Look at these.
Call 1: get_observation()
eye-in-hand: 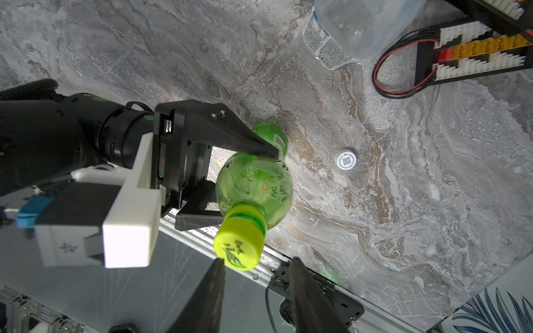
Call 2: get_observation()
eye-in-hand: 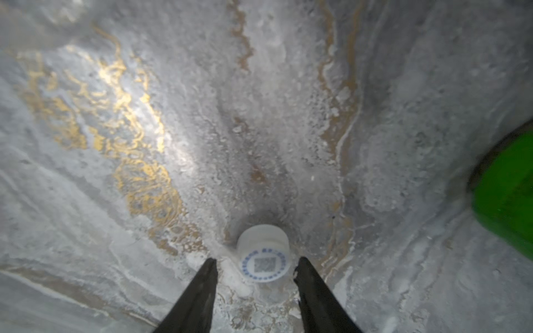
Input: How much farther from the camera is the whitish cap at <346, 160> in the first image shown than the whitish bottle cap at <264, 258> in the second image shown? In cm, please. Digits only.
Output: 20.7
